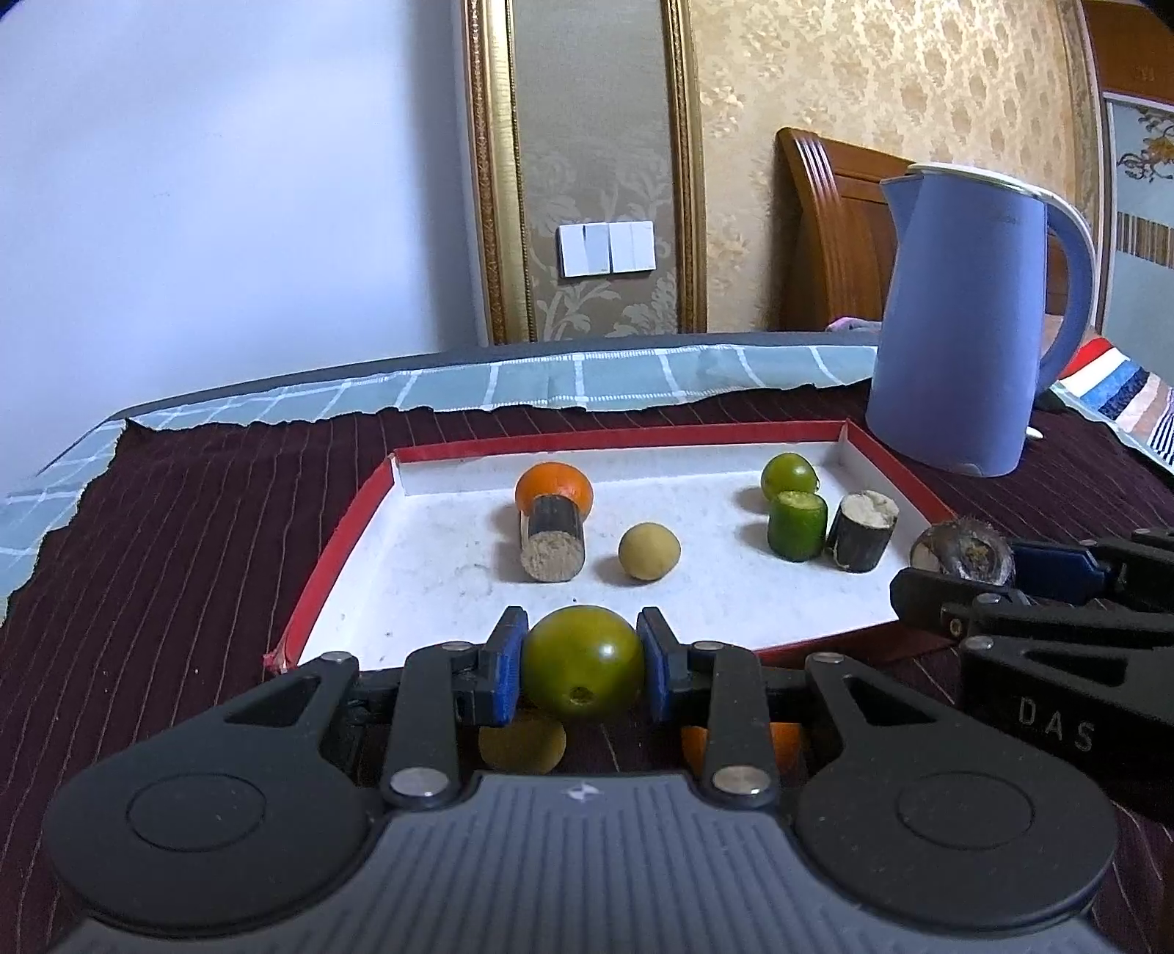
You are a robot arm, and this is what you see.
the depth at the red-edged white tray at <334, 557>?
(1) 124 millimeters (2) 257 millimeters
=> 2
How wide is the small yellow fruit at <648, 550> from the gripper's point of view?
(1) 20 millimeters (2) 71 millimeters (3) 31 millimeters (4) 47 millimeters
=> 3
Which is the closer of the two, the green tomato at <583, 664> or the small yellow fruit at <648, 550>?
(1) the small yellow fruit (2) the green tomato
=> 2
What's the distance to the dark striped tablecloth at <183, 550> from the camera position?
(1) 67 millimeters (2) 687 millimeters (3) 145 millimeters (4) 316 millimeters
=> 4
